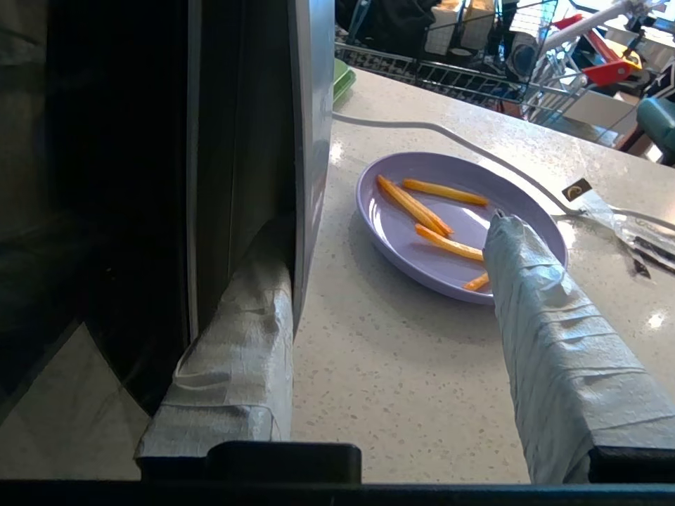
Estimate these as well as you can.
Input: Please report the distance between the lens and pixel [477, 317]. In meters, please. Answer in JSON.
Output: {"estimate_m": 0.358}
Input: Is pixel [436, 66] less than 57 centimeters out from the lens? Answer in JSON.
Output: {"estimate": false}
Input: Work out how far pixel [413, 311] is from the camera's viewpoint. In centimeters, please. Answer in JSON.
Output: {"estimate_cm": 34.7}
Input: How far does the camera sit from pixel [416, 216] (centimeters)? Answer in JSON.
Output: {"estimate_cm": 42.7}
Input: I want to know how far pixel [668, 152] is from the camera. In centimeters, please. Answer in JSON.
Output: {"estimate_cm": 163.3}
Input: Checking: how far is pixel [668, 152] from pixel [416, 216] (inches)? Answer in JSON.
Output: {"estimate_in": 67.5}
